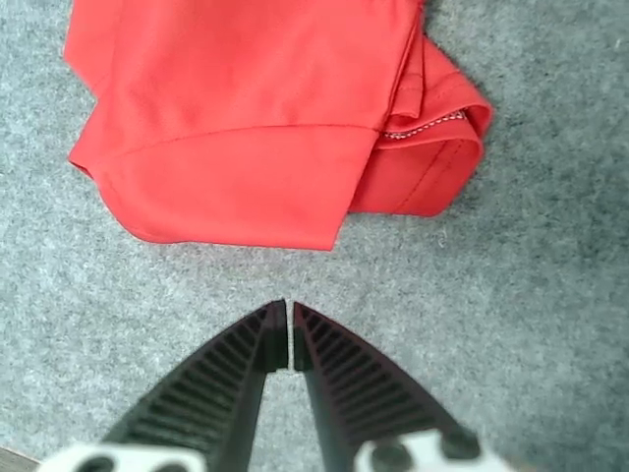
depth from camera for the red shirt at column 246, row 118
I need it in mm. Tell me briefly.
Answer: It's roughly 196 mm from the lens.
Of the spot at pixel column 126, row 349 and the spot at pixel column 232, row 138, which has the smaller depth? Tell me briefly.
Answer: The spot at pixel column 232, row 138 is nearer.
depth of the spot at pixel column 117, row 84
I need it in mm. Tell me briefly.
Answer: The camera is 195 mm from the spot at pixel column 117, row 84.
